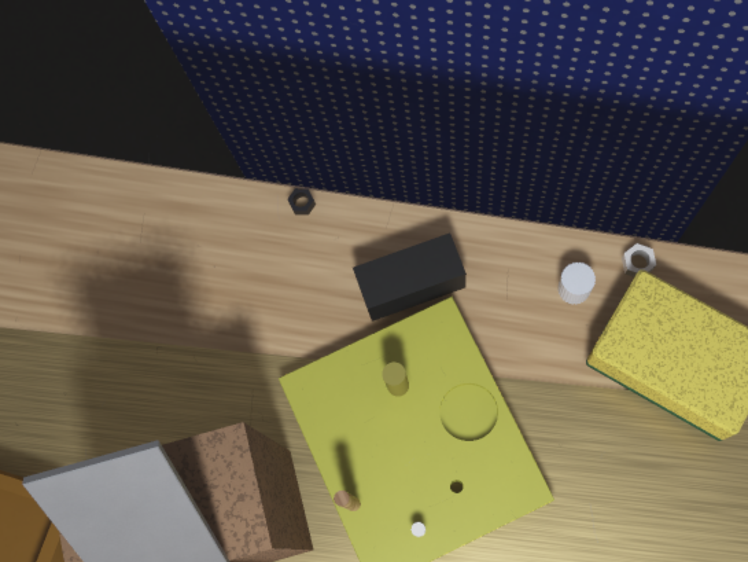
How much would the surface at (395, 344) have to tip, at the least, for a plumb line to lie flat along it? approximately 90°
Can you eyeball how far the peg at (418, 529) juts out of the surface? approximately 13 mm
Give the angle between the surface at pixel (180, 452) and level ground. approximately 0°
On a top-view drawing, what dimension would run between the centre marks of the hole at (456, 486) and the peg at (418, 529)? approximately 35 mm
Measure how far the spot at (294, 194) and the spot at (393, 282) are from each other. approximately 101 mm
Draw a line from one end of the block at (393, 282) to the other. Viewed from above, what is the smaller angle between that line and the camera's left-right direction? approximately 19°
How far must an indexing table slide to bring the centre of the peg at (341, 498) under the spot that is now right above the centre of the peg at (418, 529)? approximately 43 mm
